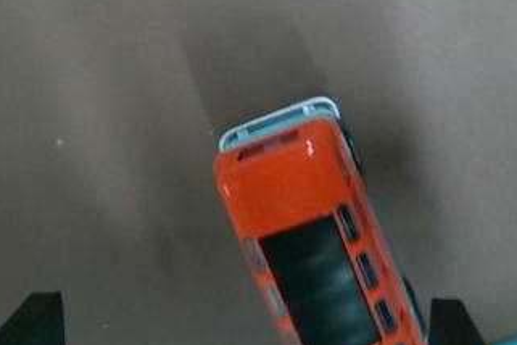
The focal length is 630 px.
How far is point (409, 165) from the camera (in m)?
0.259
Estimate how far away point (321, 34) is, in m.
0.254
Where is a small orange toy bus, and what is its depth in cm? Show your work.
Location: (287, 171)
Endpoints: (262, 295), (385, 246)
Size in the image = sqrt((385 - 262)^2 + (295 - 246)^2) = 132 px
Actual size: about 4.6 cm
Distance = focal length * actual size / size in the image = 630 * 4.6 / 132 = 22.0 cm
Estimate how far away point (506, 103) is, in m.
0.252
